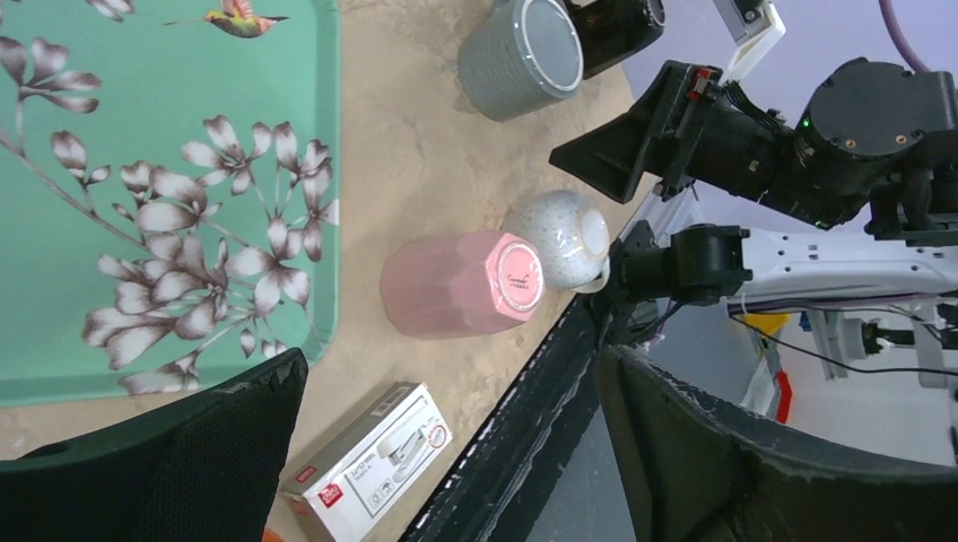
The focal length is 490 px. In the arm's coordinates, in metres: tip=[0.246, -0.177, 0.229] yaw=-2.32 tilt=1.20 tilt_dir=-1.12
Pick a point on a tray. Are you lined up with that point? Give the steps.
Tray: at (171, 119)
Going straight down, the gripper lands at: (238, 370)
Gap right in the picture ≈ -0.057 m
Gap up in the picture ≈ 0.148 m
Picture right, in the arm's axes = (cos(yaw), sin(yaw)) = (cos(-2.32), sin(-2.32)) = (-0.681, -0.732)
Picture up, in the arm's axes = (-sin(yaw), cos(yaw)) = (0.732, -0.681)
Move = gap right · picture right + gap up · picture up = -0.057 · (-0.681, -0.732) + 0.148 · (0.732, -0.681) = (0.147, -0.059) m
Goal = tip + move = (0.246, -0.177) + (0.147, -0.059) = (0.393, -0.236) m
Distance to move = √(0.147² + (-0.059)²) = 0.158 m
Lined up (within 0.02 m)? 0.158 ≥ 0.02, so no
